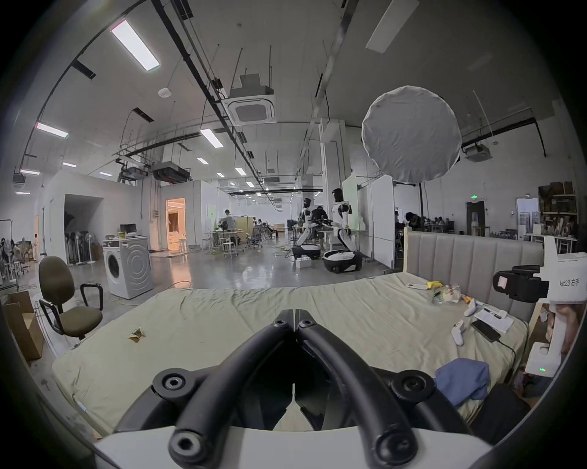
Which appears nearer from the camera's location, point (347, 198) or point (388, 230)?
point (388, 230)

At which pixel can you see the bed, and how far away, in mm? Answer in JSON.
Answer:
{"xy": [190, 321], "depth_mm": 686}

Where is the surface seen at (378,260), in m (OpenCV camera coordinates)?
(1.802, 0.539, 3.386)

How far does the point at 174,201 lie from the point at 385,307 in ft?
27.337

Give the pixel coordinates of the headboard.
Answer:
(470, 252)

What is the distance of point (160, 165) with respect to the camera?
16.568ft

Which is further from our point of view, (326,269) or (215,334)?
(326,269)

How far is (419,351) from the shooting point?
412mm

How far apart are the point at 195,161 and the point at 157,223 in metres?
3.324

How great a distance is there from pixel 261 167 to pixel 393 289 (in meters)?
8.469

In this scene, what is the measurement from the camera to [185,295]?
1.002m

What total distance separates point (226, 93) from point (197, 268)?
5.194m

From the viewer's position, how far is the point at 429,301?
0.723 m

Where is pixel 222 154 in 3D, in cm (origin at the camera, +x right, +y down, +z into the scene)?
(-329.1, -372.0, 700.7)

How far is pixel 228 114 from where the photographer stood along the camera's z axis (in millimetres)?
2857

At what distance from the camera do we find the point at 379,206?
10.598 ft

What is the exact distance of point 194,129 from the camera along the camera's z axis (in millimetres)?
5205

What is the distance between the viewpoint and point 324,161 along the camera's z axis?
6.294m

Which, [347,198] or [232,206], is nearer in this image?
[347,198]
